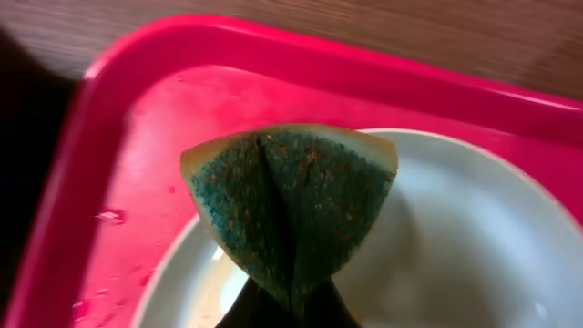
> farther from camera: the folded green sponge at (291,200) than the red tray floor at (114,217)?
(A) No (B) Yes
(A) No
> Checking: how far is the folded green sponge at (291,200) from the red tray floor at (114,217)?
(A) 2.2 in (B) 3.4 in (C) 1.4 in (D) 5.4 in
(B) 3.4 in
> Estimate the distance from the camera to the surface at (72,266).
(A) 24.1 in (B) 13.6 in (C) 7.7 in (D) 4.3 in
(D) 4.3 in
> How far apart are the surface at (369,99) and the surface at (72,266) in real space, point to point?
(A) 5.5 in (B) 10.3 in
(A) 5.5 in
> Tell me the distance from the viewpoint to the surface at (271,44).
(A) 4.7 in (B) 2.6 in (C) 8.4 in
(A) 4.7 in
